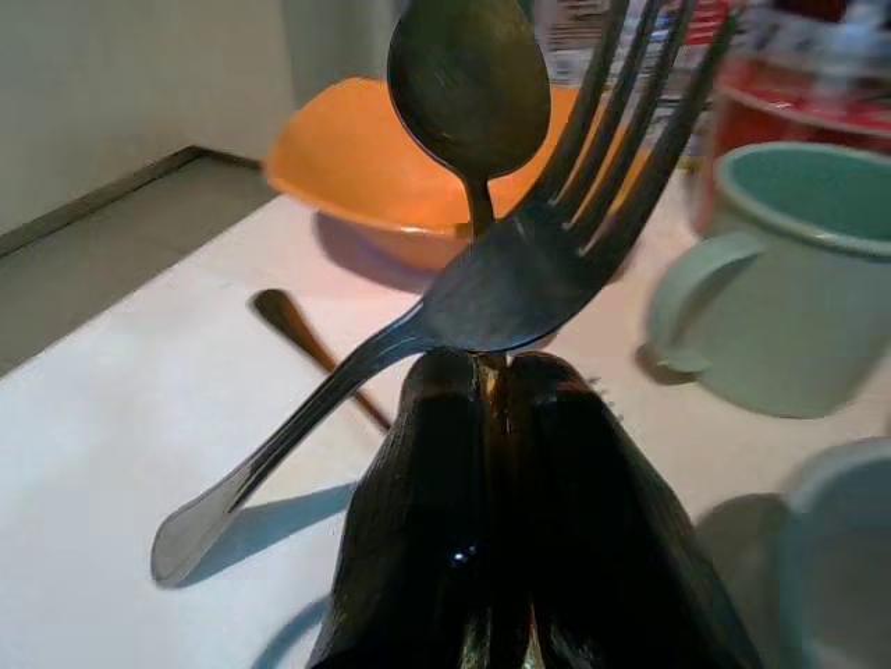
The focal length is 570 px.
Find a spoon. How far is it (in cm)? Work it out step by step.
Position in the image: (469, 84)
Endpoints: (412, 138), (542, 54)
Apparent size = √((542 - 412)² + (138 - 54)²) = 155 px
True size ≈ 3.7 cm
Distance = focal length · true size / apparent size = 570 · 3.7 / 155 = 13.6 cm
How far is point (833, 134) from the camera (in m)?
0.247
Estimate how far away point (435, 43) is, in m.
0.129
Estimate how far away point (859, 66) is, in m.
0.297
